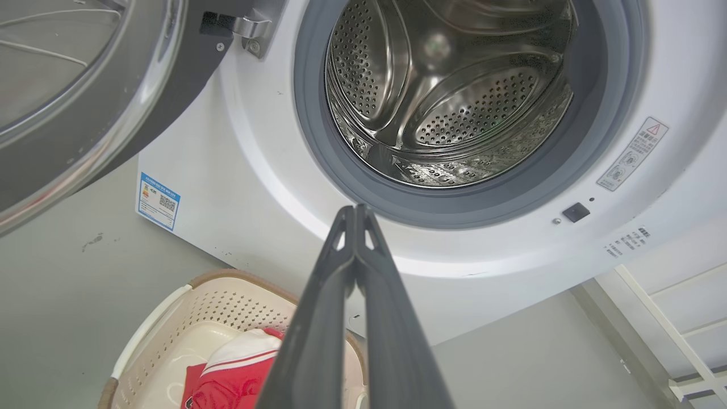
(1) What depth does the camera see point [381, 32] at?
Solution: 60.3 cm.
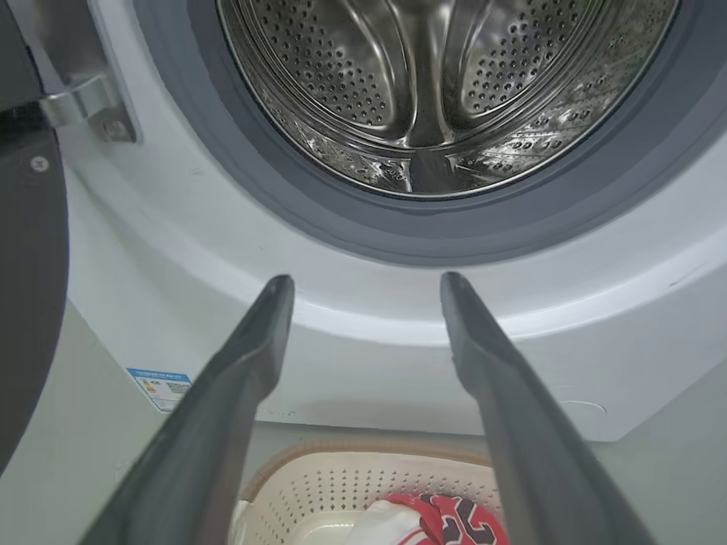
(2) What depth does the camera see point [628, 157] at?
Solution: 23.5 cm.
